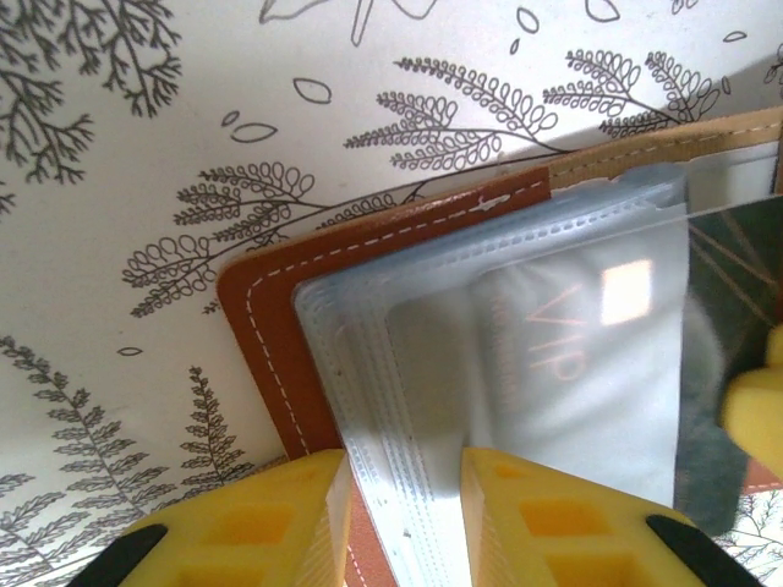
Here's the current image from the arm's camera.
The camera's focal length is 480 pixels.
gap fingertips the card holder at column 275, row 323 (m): 0.040
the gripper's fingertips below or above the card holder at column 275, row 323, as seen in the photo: below
